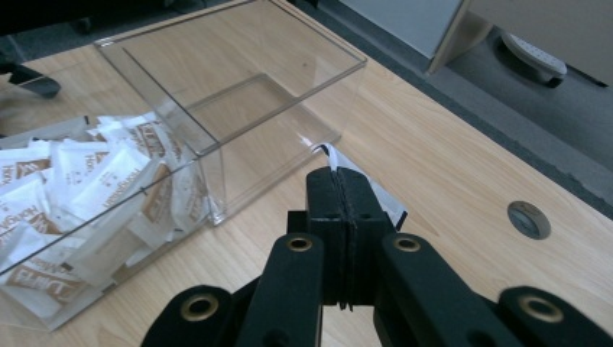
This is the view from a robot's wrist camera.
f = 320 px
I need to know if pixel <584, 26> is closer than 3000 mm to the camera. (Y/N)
Y
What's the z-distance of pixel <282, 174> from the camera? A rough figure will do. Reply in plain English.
Relative to the camera, pixel <282, 174> sits at a depth of 338 mm.
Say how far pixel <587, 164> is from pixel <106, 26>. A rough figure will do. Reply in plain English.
The direct distance between pixel <587, 164> and pixel <106, 26> works out to 2225 mm.
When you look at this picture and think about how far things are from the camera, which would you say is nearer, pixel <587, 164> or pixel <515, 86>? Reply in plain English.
Looking at pixel <587, 164> and pixel <515, 86>, what sits nearer the lens is pixel <587, 164>.
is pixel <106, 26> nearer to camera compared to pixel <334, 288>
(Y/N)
N
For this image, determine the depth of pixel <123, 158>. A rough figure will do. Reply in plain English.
The depth of pixel <123, 158> is 255 mm.
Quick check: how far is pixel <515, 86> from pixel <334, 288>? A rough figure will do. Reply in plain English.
distance from pixel <515, 86> to pixel <334, 288> is roughly 1931 mm
